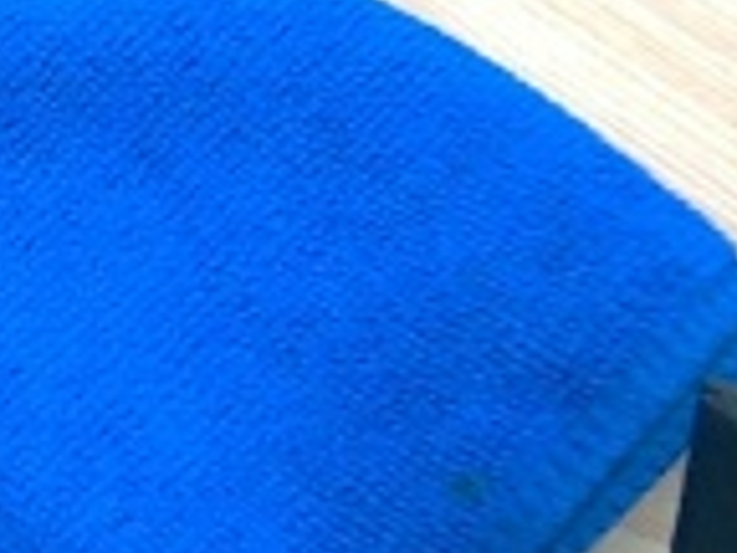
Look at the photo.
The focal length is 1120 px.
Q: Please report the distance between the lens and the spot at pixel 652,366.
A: Around 13.0 cm.
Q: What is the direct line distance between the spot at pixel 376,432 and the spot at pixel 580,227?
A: roughly 3.5 cm
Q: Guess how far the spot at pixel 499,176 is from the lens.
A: 14.4 cm, roughly.
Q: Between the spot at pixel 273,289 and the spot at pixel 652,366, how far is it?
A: 4.3 cm or so.
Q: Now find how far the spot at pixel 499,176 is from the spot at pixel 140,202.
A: approx 4.4 cm
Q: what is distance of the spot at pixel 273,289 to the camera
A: 13.8 cm or so.
